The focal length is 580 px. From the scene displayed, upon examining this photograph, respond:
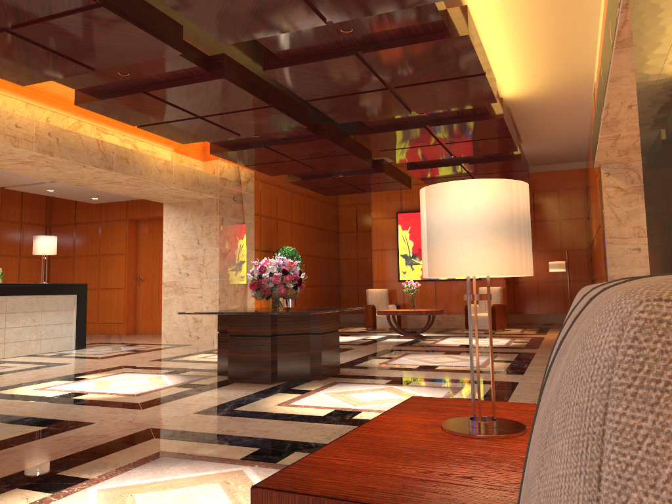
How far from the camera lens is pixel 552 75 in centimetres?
895

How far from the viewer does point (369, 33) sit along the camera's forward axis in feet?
18.1

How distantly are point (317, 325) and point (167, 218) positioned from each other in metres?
6.21

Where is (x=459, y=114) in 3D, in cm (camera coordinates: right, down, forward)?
(174, -160, 816)

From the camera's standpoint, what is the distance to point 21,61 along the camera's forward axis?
19.0ft

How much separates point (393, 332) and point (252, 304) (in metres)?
3.22

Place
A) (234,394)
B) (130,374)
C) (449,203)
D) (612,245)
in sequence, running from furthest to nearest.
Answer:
(612,245) > (130,374) > (234,394) > (449,203)

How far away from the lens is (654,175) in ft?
8.60

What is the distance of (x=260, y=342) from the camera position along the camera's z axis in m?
6.08

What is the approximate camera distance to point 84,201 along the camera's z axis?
488 inches

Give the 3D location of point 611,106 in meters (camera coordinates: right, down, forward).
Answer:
(2.76, -1.22, 5.82)

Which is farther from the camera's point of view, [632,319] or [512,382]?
[512,382]

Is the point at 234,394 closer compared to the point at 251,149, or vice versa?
the point at 234,394

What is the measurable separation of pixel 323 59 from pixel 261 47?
209 cm

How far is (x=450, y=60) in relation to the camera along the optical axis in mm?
5973

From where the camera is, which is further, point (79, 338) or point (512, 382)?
point (79, 338)

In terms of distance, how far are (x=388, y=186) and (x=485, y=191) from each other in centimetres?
1166

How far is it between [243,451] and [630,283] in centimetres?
349

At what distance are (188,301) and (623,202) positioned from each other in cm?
770

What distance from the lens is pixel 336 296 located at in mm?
17086

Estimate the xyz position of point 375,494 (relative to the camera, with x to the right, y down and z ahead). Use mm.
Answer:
(83, 553, 1211)

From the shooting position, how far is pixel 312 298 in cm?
1551

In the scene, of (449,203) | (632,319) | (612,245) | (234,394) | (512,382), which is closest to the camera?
(632,319)
